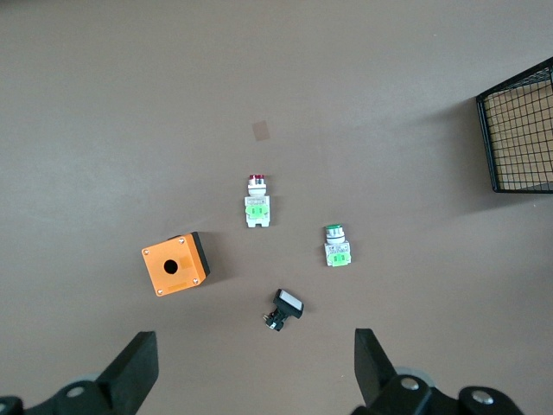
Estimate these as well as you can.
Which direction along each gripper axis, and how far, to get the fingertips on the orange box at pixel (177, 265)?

14.5 centimeters left, 5.1 centimeters down and 34.2 centimeters forward

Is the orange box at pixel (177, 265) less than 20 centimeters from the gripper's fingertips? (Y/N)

N

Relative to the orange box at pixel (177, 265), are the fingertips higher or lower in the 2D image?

lower

